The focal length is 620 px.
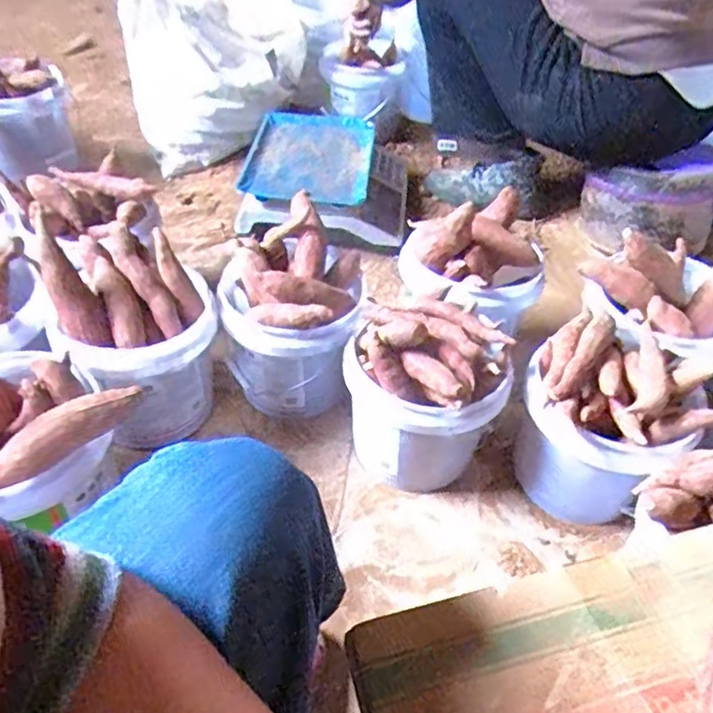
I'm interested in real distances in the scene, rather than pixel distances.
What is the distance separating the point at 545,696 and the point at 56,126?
1.36 metres

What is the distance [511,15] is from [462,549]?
101.7 cm

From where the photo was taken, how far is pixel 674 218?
121.2 centimetres

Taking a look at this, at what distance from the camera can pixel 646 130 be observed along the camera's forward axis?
1.17 meters

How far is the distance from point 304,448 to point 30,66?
102.9cm

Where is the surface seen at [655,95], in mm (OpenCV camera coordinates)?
(546, -476, 1135)

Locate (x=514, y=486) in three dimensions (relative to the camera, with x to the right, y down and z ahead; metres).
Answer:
(0.226, 0.186, 0.891)

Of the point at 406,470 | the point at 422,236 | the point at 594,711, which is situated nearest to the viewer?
the point at 594,711

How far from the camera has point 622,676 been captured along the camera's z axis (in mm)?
410

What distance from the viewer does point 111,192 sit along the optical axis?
0.96 m

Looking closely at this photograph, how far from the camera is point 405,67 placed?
149.9 centimetres

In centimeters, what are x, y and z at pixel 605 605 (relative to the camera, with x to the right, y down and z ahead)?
(17.7, 17.7, 44.2)

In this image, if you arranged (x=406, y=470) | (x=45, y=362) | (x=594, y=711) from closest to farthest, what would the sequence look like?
1. (x=594, y=711)
2. (x=45, y=362)
3. (x=406, y=470)

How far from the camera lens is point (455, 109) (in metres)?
1.40

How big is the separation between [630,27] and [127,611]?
3.921 feet

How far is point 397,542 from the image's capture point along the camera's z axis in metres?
0.81

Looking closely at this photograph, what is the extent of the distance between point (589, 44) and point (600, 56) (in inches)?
1.18

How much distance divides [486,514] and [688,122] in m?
0.85

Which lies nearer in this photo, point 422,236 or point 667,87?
point 422,236

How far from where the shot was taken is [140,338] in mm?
834

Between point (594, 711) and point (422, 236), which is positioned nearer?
point (594, 711)

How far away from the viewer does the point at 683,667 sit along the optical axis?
0.41 m
